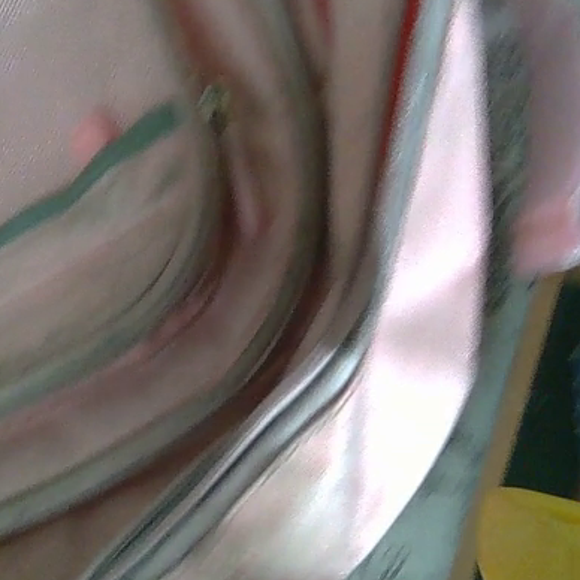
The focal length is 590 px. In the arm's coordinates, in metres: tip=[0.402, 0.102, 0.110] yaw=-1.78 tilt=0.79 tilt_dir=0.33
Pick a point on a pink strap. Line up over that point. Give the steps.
Pink strap: at (555, 236)
Spot straight below the gripper: (327, 492)
Offset right in the image ≈ 0.055 m
Offset up in the image ≈ 0.064 m
Image right, in the arm's axes = (cos(yaw), sin(yaw)) = (cos(-1.78), sin(-1.78)) = (-0.208, -0.978)
Image up, in the arm's axes = (-sin(yaw), cos(yaw)) = (0.978, -0.208)
Move = offset right × image right + offset up × image up = 0.055 × (-0.208, -0.978) + 0.064 × (0.978, -0.208) = (0.051, -0.067) m
Goal = tip + move = (0.402, 0.102) + (0.051, -0.067) = (0.453, 0.035) m
Distance to move = √(0.051² + (-0.067)²) = 0.084 m
Lined up before moving (within 0.02 m)? 0.084 ≥ 0.02, so no
